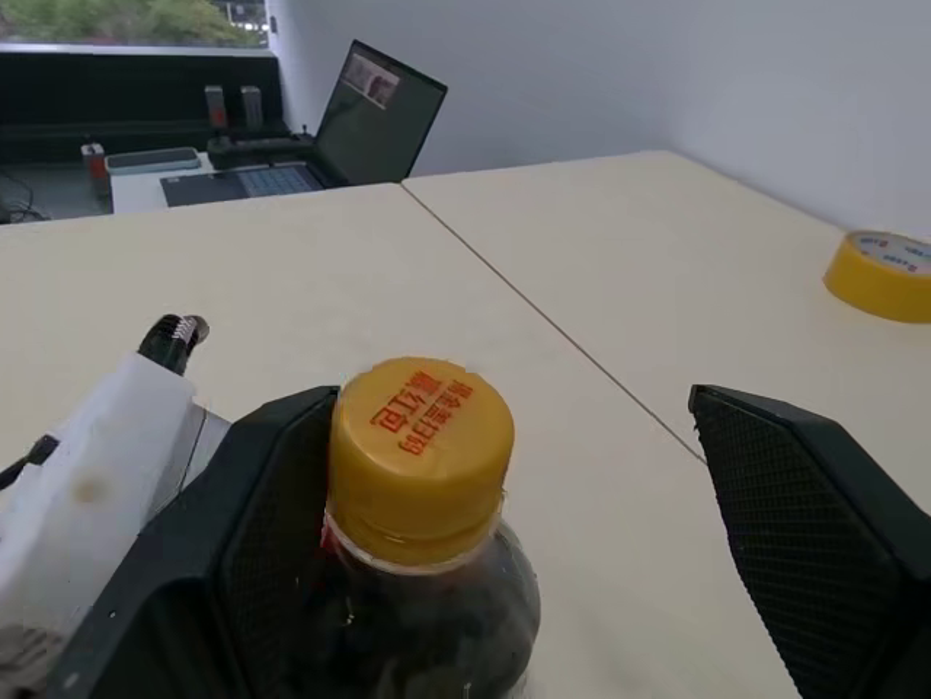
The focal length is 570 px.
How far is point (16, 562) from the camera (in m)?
0.07
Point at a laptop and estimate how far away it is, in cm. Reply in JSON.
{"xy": [383, 88], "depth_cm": 85.2}
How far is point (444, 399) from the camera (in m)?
0.09
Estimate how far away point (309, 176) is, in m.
0.91
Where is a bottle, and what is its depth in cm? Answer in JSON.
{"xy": [422, 607], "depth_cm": 9.4}
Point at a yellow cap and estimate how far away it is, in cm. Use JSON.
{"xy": [422, 437], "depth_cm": 8.2}
